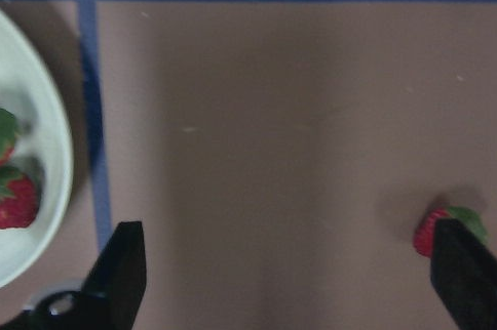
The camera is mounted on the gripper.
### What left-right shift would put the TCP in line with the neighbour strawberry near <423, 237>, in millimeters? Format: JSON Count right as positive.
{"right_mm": 80}

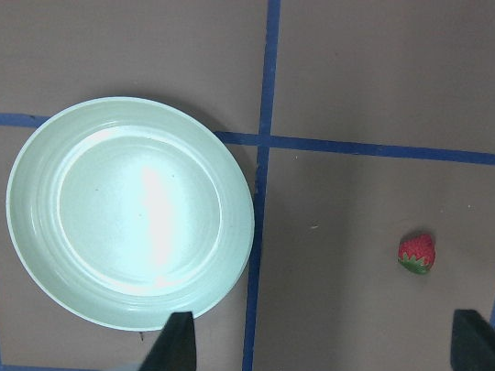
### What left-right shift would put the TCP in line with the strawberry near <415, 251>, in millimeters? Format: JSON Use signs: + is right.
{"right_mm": 91}

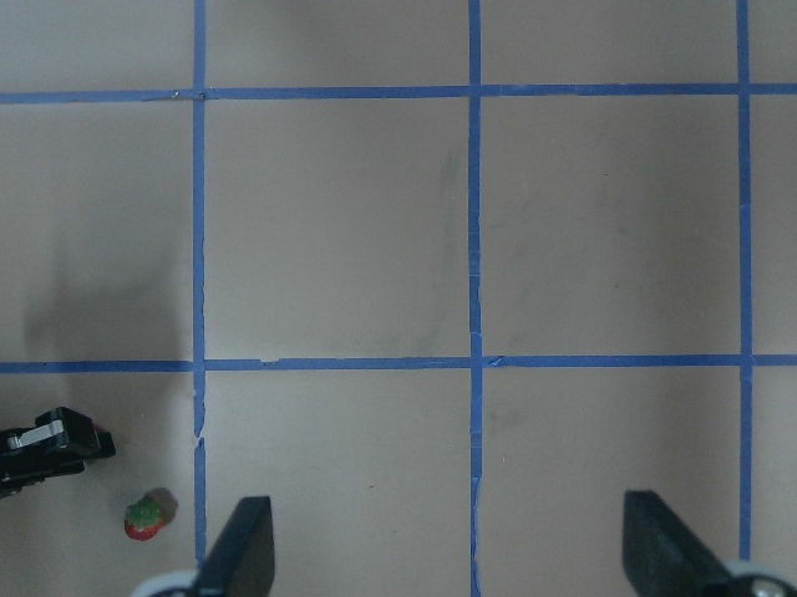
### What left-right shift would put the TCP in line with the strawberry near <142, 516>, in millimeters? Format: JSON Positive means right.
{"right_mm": -231}

